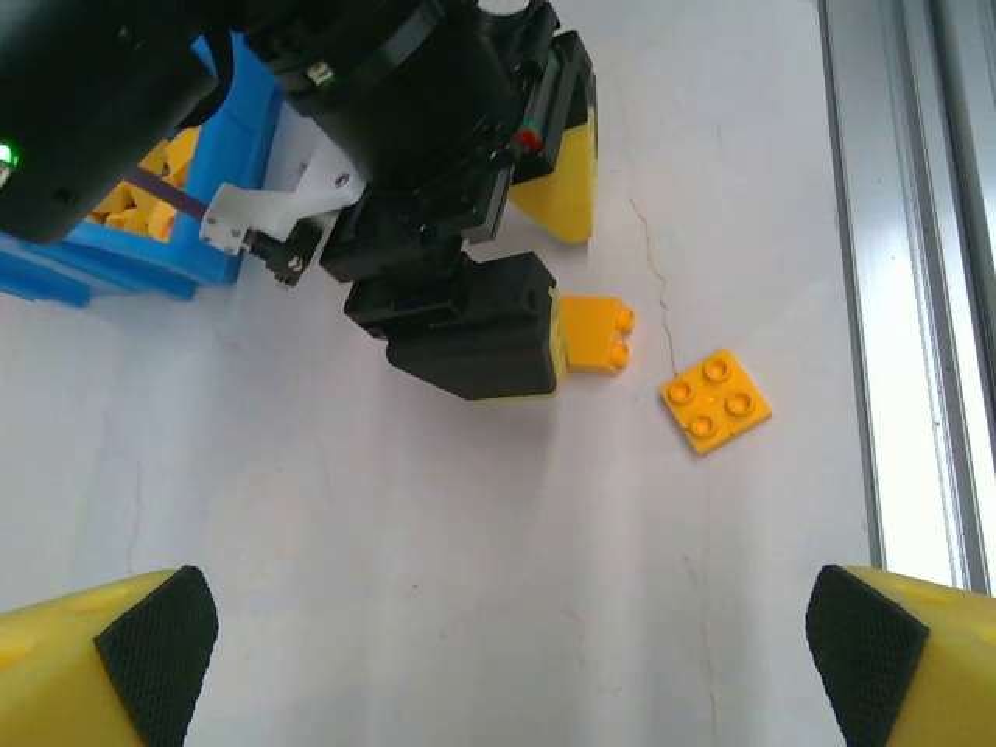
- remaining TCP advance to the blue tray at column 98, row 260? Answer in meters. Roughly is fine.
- 0.30 meters
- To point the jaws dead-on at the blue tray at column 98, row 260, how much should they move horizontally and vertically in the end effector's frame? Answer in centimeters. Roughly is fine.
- Left by 25 centimeters, then down by 3 centimeters
